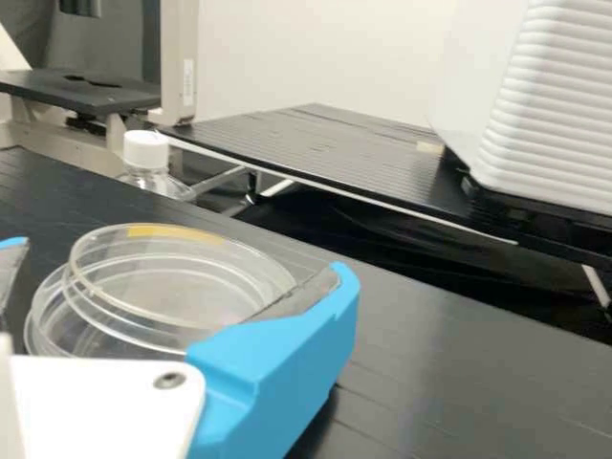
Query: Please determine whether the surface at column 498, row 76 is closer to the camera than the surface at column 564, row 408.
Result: nope
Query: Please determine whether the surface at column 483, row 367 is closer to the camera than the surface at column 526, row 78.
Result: yep
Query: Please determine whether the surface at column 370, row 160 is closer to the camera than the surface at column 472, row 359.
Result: nope
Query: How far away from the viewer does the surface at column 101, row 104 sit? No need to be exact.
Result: 45 cm
